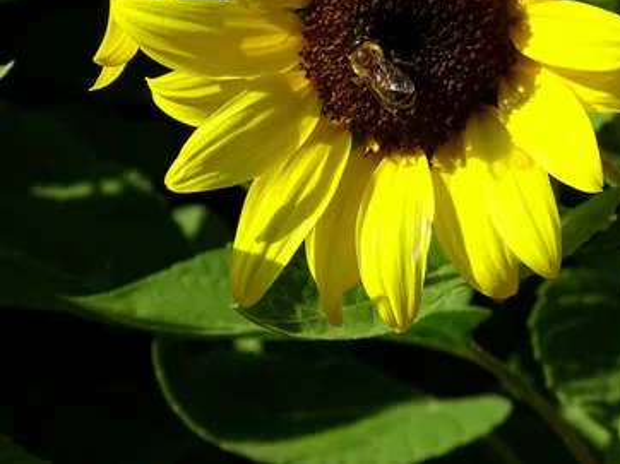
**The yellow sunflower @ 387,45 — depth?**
The depth is 17.9 inches.

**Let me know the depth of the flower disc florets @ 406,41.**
17.8 inches, roughly.

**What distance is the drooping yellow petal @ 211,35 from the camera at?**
17.0 inches.

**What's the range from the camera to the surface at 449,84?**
It's roughly 17.8 inches from the lens.

